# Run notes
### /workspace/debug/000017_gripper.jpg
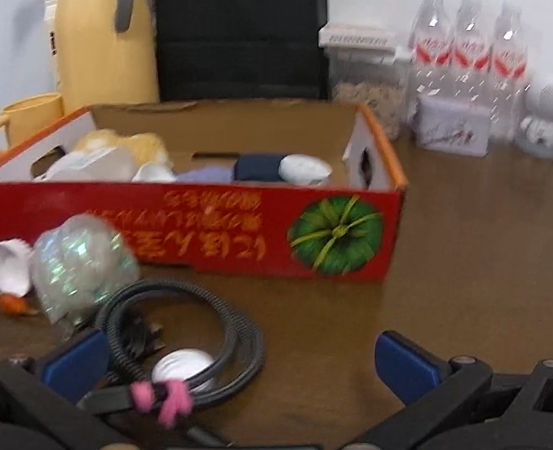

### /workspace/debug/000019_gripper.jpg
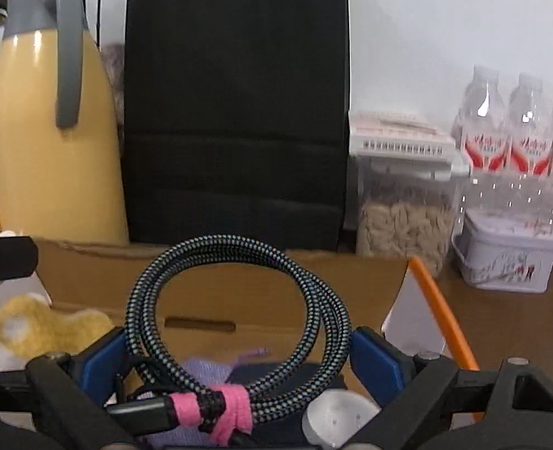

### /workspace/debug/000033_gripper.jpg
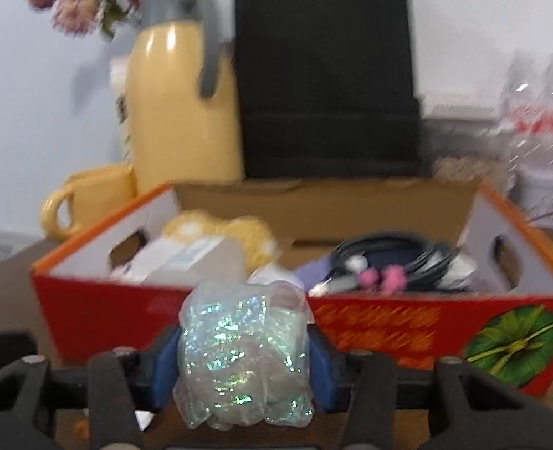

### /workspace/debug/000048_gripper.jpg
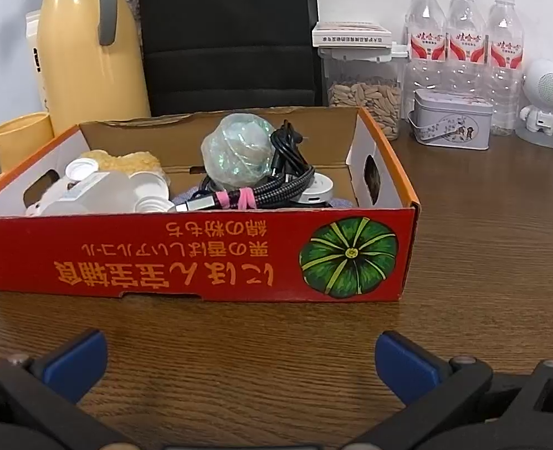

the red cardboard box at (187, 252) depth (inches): 9.6
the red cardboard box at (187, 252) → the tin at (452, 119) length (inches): 16.1
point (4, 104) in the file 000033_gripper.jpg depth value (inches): 34.7
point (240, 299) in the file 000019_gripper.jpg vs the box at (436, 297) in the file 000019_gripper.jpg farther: point (240, 299) in the file 000019_gripper.jpg
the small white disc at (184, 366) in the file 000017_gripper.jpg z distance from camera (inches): 7.6
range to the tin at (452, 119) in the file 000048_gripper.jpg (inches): 19.4
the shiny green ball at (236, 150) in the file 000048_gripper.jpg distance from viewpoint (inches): 11.1
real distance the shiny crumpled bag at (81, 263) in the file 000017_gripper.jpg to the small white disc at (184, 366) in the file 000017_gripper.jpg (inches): 3.2
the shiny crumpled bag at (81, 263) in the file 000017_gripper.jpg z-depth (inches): 8.3
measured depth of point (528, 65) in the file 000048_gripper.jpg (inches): 20.4
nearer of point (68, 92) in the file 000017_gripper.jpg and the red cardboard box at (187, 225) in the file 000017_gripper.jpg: red cardboard box at (187, 225) in the file 000017_gripper.jpg
